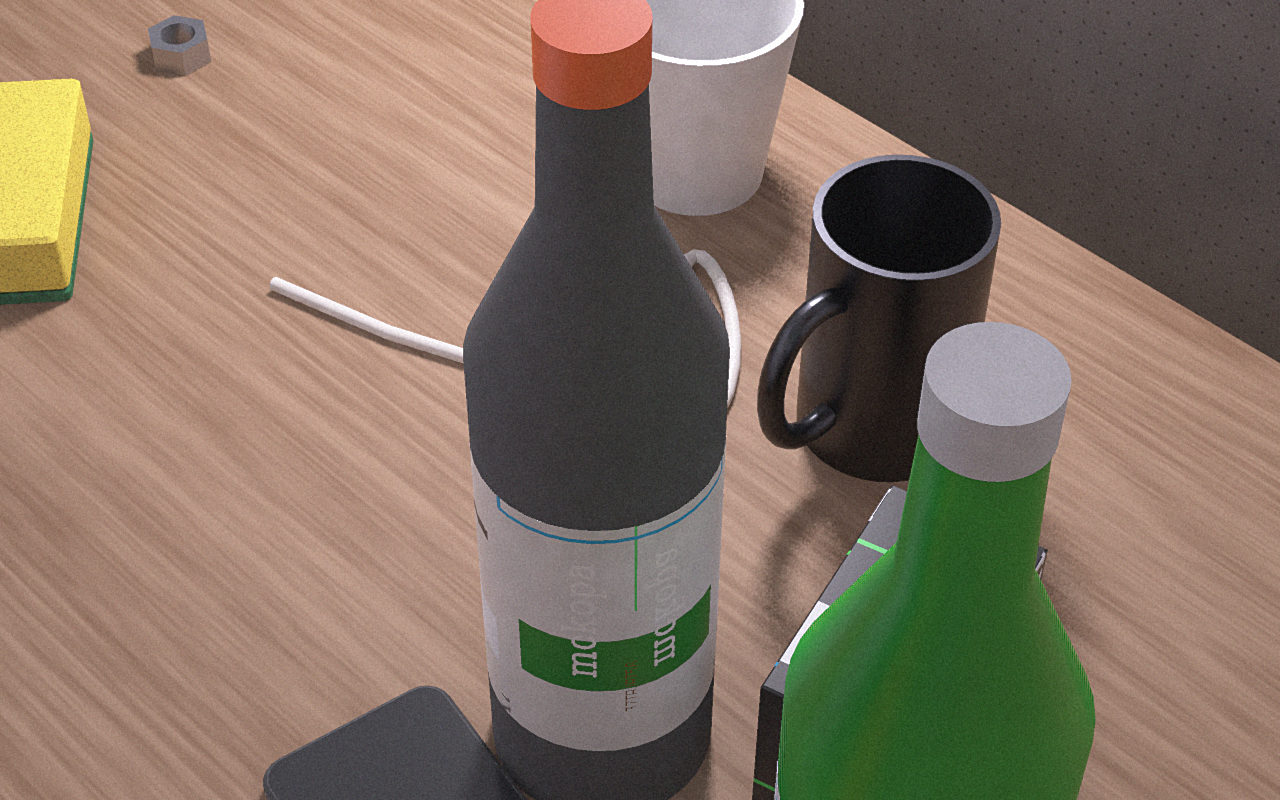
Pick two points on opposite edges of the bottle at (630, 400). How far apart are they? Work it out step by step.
Physical span ≈ 7.3 cm
Endpoints: (466, 400), (727, 400)
Span in pixels = 727 - 466 = 261 px
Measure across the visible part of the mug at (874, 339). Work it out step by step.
Physical span ≈ 12.5 cm
Endpoints: (834, 468), (931, 158)
Span in pixels = √((931 - 834)² + (468 - 158)²) = 325 px
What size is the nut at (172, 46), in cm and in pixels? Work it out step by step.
Physical span ≈ 2.5 cm
Endpoints: (152, 51), (207, 40)
Span in pixels = √((207 - 152)² + (51 - 40)²) = 56 px
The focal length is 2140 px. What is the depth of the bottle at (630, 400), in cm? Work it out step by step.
Distance from the camera = focal length × physical span / span in pixels = 2140 × 7.3 / 261 = 59.9 cm
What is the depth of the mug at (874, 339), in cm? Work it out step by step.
Distance from the camera = focal length × physical span / span in pixels = 2140 × 12.5 / 325 = 82.3 cm
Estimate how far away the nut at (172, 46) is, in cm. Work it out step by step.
Distance from the camera = focal length × physical span / span in pixels = 2140 × 2.5 / 56 = 95.5 cm
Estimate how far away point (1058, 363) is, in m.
0.444
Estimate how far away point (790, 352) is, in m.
0.755
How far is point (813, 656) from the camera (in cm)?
51.7
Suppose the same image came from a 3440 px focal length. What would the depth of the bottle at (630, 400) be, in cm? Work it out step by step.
Distance from the camera = focal length × physical span / span in pixels = 3440 × 7.3 / 261 = 96.2 cm
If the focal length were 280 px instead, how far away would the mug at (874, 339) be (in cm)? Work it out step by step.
Distance from the camera = focal length × physical span / span in pixels = 280 × 12.5 / 325 = 10.8 cm
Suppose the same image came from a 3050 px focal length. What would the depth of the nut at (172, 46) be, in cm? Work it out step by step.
Distance from the camera = focal length × physical span / span in pixels = 3050 × 2.5 / 56 = 136.2 cm
